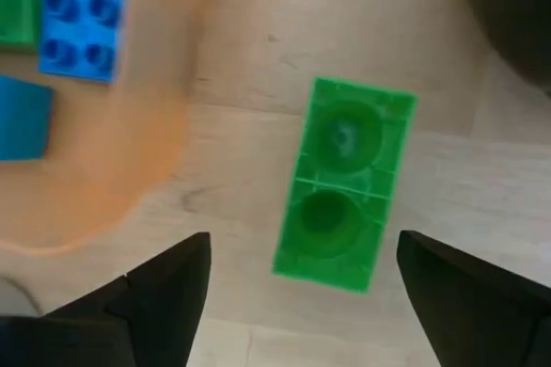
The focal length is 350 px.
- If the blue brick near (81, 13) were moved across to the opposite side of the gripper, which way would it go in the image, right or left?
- Right
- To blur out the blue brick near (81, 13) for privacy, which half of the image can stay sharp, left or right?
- Right
